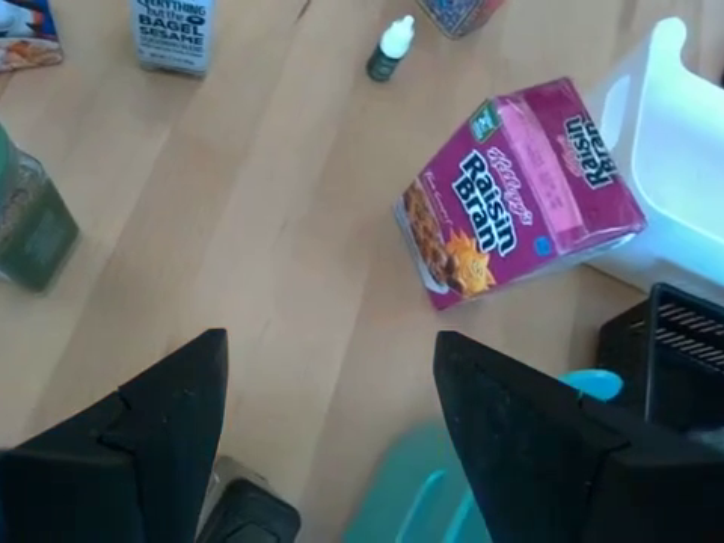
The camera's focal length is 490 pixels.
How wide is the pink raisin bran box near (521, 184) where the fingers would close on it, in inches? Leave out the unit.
2.8
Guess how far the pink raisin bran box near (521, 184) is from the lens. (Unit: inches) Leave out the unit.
7.6
